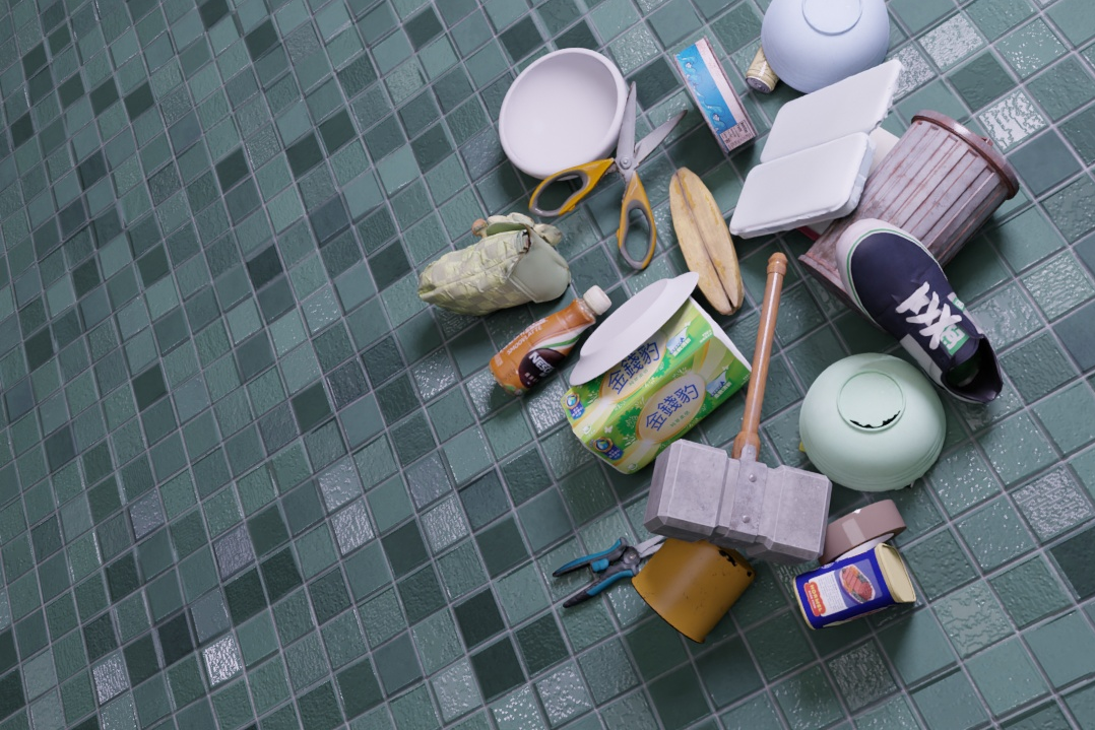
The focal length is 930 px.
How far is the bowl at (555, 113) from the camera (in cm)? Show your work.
Opposite edges: (499, 112), (623, 111)
Actual size across the line of sight ~ 16.0 cm
Apparent size = sqrt((623 - 499)**2 + (112 - 111)**2) = 124 px
Distance from the camera = focal length * actual size / apparent size = 930 * 16.0 / 124 = 120.0 cm
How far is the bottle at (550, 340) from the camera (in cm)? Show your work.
Opposite edges: (498, 384), (607, 294)
Actual size across the line of sight ~ 17.2 cm
Apparent size = sqrt((607 - 498)**2 + (384 - 294)**2) = 141 px
Distance from the camera = focal length * actual size / apparent size = 930 * 17.2 / 141 = 113.4 cm
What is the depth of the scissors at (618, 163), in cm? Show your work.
Opposite edges: (632, 82), (557, 216)
Actual size across the line of sight ~ 18.7 cm
Apparent size = sqrt((632 - 557)**2 + (216 - 82)**2) = 154 px
Distance from the camera = focal length * actual size / apparent size = 930 * 18.7 / 154 = 112.9 cm
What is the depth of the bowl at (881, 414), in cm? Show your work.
Opposite edges: (799, 422), (946, 422)
Actual size across the line of sight ~ 15.1 cm
Apparent size = 946 - 799 = 147 px
Distance from the camera = focal length * actual size / apparent size = 930 * 15.1 / 147 = 95.5 cm
